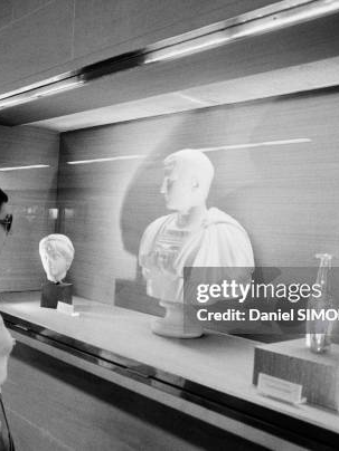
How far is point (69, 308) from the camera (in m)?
2.123
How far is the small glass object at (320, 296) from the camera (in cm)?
128.0
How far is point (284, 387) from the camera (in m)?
1.175
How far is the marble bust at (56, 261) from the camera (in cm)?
225.8
